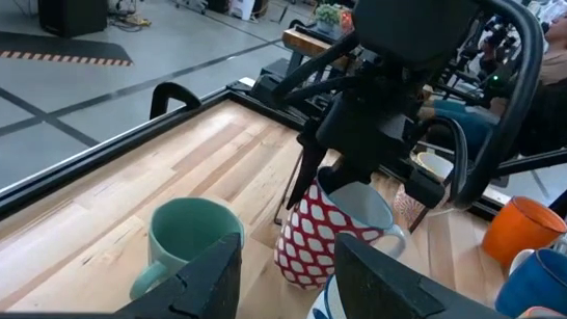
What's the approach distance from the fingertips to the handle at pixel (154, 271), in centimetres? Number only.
14.4
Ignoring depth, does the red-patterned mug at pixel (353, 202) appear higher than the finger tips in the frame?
yes
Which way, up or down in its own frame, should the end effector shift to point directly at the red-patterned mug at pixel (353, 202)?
down
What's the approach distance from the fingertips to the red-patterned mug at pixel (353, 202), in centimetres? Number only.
21.0
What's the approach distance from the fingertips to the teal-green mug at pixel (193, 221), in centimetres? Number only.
22.7
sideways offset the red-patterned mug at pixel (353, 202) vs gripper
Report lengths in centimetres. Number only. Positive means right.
+7.9
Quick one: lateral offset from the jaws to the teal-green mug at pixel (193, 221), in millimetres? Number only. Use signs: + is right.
-83
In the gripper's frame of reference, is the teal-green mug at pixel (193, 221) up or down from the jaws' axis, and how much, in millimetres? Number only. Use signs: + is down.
+98
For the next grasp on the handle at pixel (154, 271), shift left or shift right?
left
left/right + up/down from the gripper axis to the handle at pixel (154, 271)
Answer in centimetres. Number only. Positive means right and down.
(-10.1, +10.5)
